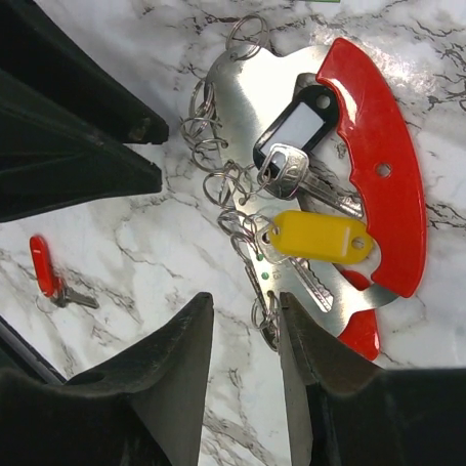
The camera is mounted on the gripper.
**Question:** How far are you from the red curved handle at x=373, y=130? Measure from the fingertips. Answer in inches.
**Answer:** About 3.7in.

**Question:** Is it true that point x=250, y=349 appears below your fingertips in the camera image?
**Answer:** Yes.

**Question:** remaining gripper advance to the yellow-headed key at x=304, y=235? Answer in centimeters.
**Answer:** About 4.7cm.

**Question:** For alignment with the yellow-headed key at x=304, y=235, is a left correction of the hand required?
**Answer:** No.

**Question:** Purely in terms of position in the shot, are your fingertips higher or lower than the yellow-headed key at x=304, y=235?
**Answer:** Lower.

